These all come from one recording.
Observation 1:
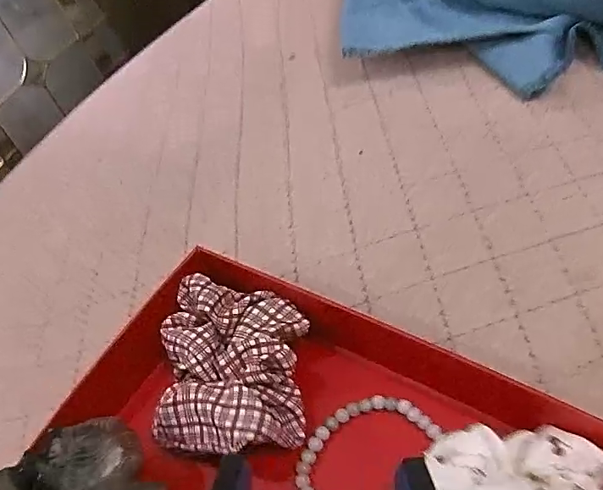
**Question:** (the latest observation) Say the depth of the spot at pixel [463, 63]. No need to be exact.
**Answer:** 37 cm

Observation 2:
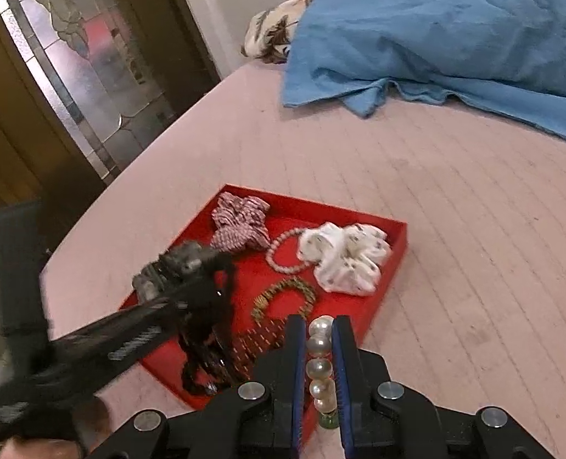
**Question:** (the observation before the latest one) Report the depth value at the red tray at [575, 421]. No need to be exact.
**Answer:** 16 cm

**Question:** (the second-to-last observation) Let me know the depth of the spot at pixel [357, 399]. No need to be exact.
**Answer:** 21 cm

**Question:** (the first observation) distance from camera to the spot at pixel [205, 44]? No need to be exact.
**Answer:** 53 cm

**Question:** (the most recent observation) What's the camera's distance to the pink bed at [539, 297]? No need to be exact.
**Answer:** 23 cm

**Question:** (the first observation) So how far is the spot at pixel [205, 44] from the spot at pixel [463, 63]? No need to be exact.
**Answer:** 29 cm

